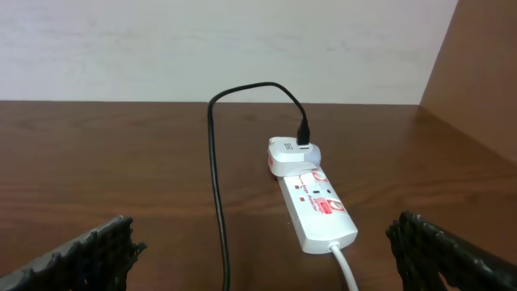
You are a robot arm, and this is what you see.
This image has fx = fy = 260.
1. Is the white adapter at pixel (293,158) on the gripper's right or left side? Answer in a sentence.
To reach the white adapter at pixel (293,158), the hand has to go right.
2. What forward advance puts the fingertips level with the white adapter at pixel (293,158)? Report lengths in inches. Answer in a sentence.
Looking down the gripper's axis, the fingertips are behind the white adapter at pixel (293,158) by 9.1 in.
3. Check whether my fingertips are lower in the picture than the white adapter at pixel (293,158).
Yes.
